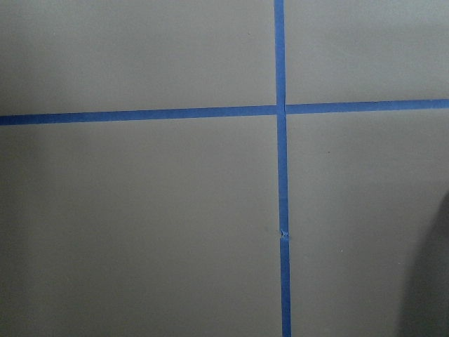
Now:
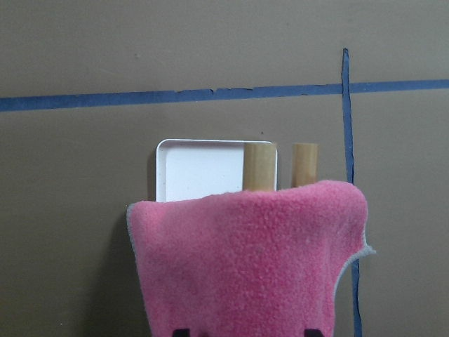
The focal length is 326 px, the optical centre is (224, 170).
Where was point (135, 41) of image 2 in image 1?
out of view
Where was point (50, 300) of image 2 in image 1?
[394, 245]
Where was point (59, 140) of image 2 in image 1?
[415, 131]
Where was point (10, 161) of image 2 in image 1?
[383, 145]
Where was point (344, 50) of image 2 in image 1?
out of view
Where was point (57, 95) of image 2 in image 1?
[419, 100]
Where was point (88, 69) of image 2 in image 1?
[441, 81]
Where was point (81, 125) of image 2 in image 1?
[431, 121]
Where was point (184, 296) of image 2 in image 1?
out of view
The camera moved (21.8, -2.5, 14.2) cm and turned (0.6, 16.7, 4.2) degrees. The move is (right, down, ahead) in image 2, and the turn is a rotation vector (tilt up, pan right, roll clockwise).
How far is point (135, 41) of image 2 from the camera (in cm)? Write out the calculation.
Same point in image 1: out of view, so can't triangulate
Estimated depth ~ 25.9 cm
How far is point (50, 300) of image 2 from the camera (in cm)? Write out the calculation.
Same point in image 1: (394, 245)
Lens distortion: small
Without the rotation = (394, 245) rotated by (-0.6, -16.7, -4.2) degrees = (291, 233)
Disparity in x = 291 - 50 = 241 px
Pixels from centre = 291 - 224 = 67 px
Depth = (focal length * move right - pixels from centre * move ahead) / disparity = (326 * 21.8 - 67 * 14.2) / 241 = (7106.8 - 951.4) / 241 = 6155.4 / 241 = 25.5 cm
